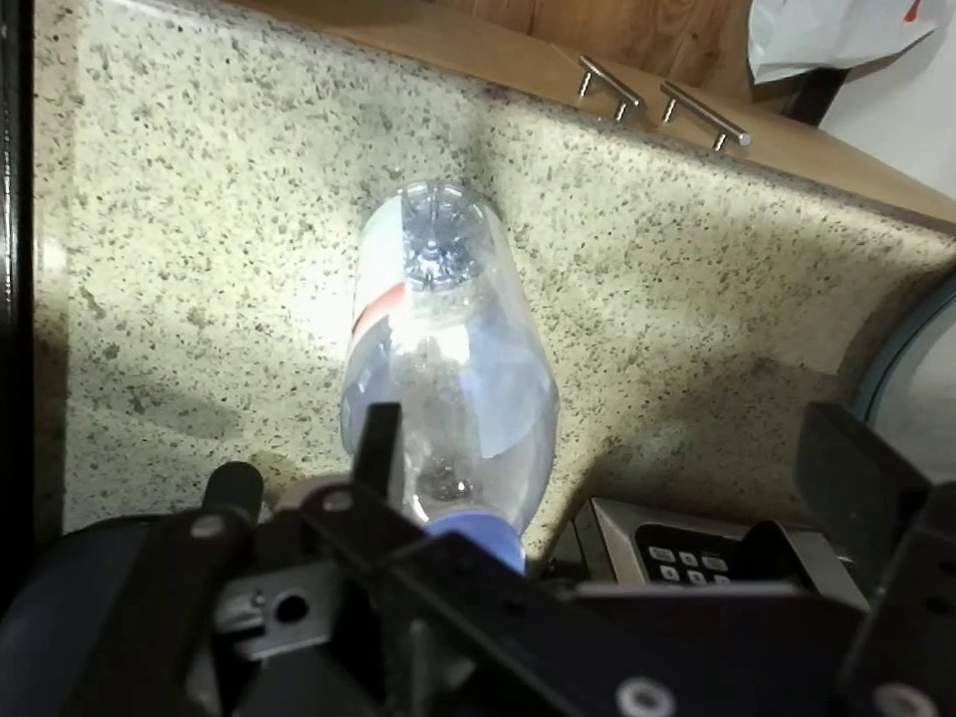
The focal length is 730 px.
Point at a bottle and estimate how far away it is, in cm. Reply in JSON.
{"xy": [445, 357], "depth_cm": 24.7}
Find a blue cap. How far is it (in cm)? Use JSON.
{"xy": [493, 526], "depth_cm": 20.4}
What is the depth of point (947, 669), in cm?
7.3
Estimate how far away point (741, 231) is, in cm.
43.6
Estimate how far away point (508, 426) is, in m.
0.24
